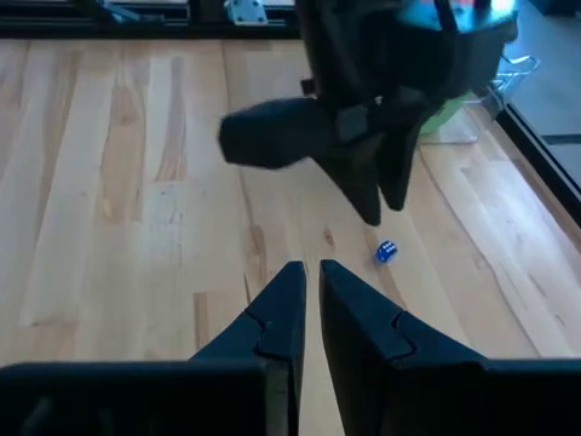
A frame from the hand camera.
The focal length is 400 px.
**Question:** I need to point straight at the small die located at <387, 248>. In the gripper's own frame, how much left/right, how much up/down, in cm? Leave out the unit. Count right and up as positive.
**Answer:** (8.6, -9.7)

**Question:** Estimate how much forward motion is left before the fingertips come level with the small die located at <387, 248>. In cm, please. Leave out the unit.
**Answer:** 23.0

